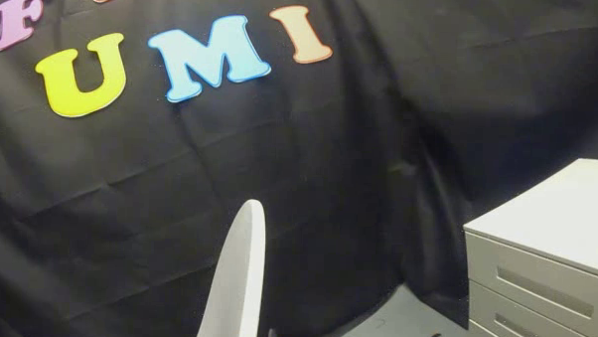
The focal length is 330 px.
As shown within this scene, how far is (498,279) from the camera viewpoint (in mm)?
472

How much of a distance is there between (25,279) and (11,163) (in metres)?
0.433

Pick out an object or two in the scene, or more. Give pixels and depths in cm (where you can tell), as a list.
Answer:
- floor (409, 324): 107.5 cm
- cabinet (569, 278)
- raised lid (229, 297)

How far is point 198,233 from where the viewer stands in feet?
3.199

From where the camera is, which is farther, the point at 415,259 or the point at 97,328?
the point at 415,259

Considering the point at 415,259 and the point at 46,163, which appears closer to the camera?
the point at 46,163

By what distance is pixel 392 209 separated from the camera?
1.313 meters

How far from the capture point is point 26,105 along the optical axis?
77.0 centimetres

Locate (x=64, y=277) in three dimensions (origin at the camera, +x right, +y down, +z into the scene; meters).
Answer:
(-0.736, 0.369, 0.771)

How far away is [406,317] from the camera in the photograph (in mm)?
1127

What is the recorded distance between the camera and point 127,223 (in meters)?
0.887

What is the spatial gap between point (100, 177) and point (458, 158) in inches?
48.10

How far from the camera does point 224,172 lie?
1.026 metres

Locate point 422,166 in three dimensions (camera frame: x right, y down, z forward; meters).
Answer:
(0.496, -0.021, 1.246)

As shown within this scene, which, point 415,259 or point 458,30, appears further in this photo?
point 415,259

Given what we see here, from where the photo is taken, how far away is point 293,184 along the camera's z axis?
1.121 meters

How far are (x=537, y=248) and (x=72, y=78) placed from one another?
1277 mm

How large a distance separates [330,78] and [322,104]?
0.446 ft
